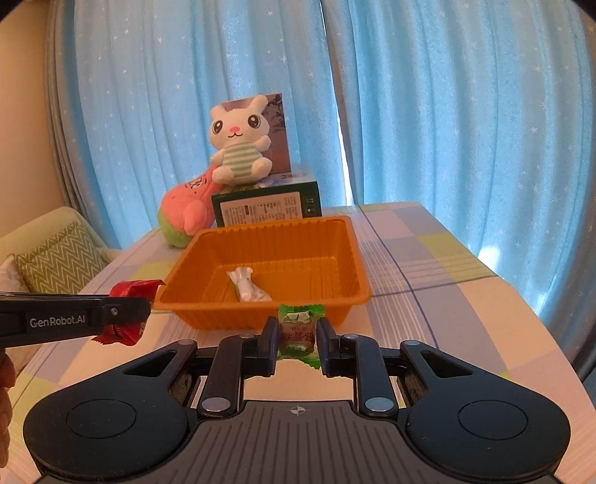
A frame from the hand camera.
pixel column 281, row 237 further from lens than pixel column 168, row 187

no

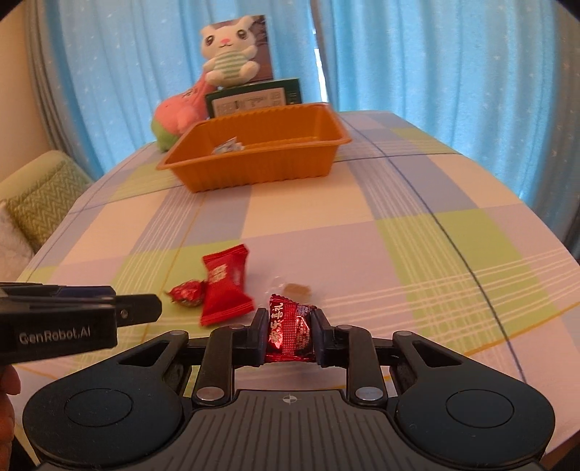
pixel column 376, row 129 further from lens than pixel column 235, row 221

yes

